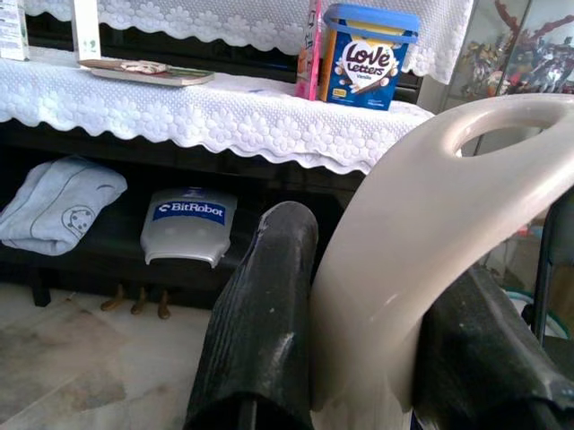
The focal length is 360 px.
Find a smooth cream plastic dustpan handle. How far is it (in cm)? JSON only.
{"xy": [369, 318], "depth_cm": 5.8}
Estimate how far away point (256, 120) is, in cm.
62.5
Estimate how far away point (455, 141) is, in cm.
6.5
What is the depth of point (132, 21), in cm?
80.5
